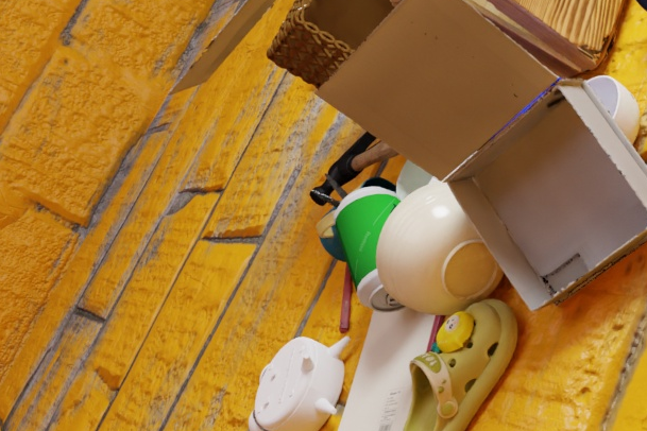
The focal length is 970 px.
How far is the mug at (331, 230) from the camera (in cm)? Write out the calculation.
Edges: (395, 185), (332, 258)
Real span ≈ 13.0 cm
Span in the image = √((395 - 332)² + (258 - 185)²) = 96 px
Depth = focal length · real span / span in the image = 970 · 13.0 / 96 = 131.4 cm
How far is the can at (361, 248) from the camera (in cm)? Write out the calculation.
Edges: (369, 185), (372, 309)
Real span ≈ 14.9 cm
Span in the image = √((372 - 369)² + (309 - 185)²) = 124 px
Depth = focal length · real span / span in the image = 970 · 14.9 / 124 = 116.6 cm
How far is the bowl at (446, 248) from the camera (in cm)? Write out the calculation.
Edges: (398, 203), (464, 309)
Real span ≈ 13.3 cm
Span in the image = √((464 - 398)² + (309 - 203)²) = 125 px
Depth = focal length · real span / span in the image = 970 · 13.3 / 125 = 103.2 cm
